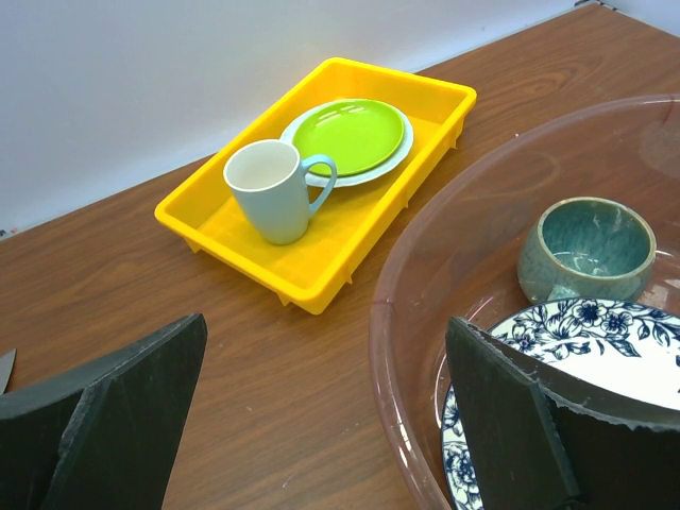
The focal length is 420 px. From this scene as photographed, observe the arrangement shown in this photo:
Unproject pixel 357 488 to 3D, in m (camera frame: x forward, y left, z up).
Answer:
(0.342, -0.009, -0.191)

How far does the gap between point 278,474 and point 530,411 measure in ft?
1.085

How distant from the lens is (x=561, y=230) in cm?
39.7

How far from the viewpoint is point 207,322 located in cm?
45.8

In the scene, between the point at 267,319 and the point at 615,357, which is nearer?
the point at 615,357

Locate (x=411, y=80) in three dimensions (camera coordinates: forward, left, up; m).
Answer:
(0.576, -0.091, 0.249)

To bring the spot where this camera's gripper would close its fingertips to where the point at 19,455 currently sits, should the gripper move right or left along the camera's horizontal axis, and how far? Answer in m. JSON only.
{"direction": "left", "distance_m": 0.043}

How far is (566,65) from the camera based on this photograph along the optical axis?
0.648m

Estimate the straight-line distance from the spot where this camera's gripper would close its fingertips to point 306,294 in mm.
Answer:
243

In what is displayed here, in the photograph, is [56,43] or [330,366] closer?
[330,366]

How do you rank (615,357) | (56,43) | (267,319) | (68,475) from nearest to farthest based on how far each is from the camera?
(68,475)
(615,357)
(267,319)
(56,43)

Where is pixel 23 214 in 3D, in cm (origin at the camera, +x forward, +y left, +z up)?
(61.1, 48.2, 6.6)

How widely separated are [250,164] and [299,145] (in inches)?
4.48

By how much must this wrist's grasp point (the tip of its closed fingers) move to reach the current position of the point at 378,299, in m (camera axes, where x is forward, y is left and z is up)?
(0.119, -0.029, -0.002)

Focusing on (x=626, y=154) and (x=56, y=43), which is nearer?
(x=626, y=154)

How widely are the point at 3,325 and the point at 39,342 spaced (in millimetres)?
66

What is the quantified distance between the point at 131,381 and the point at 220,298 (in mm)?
391

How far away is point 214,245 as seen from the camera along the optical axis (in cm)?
44.1

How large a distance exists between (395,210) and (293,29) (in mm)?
326

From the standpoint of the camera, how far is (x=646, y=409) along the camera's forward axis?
7.0 cm

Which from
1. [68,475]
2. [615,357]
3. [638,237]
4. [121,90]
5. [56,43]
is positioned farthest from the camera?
[121,90]

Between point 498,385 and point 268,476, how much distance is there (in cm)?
32.1

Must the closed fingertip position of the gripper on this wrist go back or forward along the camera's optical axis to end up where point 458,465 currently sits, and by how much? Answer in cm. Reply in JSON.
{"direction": "forward", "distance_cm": 13.2}

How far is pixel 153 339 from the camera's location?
0.115m

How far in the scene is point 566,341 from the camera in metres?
0.314

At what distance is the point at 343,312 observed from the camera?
441mm

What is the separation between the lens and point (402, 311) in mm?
286
